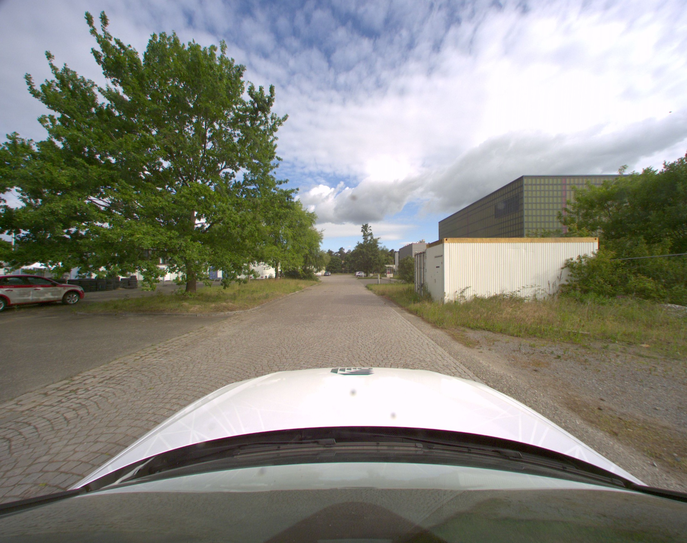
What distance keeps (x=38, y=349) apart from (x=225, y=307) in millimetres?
5431

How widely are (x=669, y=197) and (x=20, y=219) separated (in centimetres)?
2550

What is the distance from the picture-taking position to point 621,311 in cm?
744

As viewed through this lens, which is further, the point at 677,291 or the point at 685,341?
the point at 677,291

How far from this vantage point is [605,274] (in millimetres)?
9763

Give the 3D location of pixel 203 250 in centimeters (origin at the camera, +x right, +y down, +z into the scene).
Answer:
(-540, -73, 956)

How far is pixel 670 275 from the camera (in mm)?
8864

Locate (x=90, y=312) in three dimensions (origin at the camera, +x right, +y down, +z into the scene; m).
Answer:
(-9.47, 1.56, 9.46)

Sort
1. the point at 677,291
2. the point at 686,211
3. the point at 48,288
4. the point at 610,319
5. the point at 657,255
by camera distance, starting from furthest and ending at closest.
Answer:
1. the point at 48,288
2. the point at 686,211
3. the point at 657,255
4. the point at 677,291
5. the point at 610,319

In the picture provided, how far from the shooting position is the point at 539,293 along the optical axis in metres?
10.1

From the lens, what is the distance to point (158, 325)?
7.46 meters

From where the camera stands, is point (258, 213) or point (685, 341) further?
point (258, 213)

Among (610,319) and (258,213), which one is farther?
(258,213)

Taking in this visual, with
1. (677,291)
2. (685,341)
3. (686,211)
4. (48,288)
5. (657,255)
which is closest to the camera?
(685,341)

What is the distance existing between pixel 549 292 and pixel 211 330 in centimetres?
1200

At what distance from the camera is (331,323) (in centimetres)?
758

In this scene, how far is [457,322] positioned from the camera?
23.7 ft

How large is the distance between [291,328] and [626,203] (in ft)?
57.1

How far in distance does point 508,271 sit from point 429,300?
3.24 m

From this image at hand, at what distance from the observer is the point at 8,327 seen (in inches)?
287

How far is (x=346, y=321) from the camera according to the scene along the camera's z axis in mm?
7747

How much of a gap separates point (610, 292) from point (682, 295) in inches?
63.3

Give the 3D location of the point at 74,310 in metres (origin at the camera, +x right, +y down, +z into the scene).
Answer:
(-10.85, 1.60, 10.20)
